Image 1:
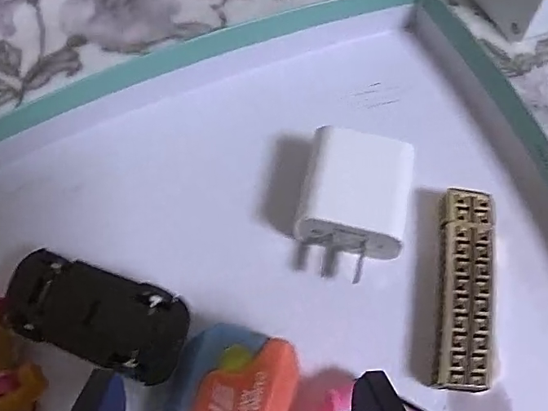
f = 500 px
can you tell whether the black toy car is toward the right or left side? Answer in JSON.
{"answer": "left"}
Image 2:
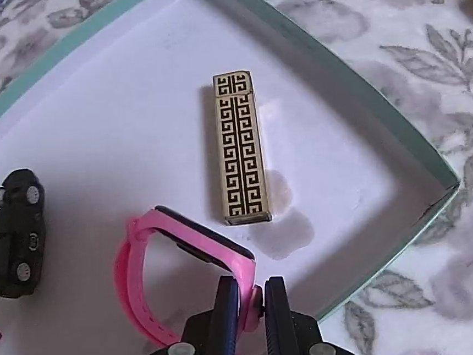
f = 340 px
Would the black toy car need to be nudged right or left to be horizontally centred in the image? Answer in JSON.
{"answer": "right"}
